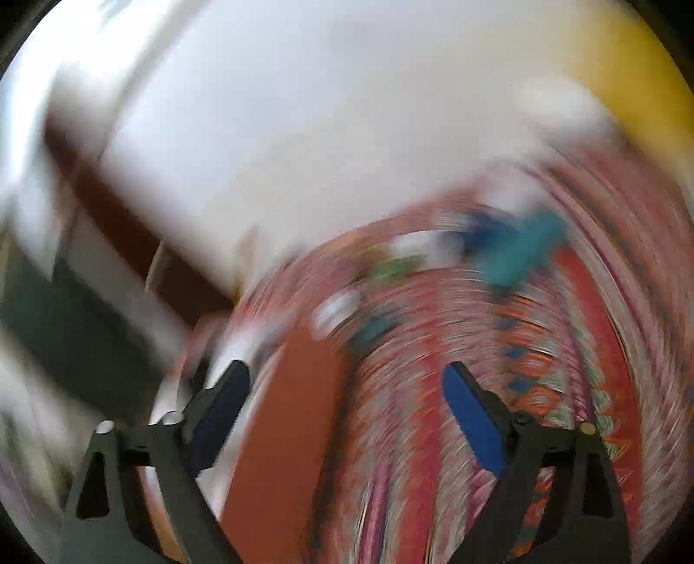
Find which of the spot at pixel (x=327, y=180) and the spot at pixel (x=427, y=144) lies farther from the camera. spot at pixel (x=327, y=180)
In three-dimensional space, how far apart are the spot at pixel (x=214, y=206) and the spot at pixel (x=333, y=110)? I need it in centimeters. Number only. 47.3
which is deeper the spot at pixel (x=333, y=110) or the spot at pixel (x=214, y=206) spot at pixel (x=214, y=206)
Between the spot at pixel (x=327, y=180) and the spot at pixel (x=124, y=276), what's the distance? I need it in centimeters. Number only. 166.4
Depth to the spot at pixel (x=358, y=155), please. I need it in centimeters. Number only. 52.7
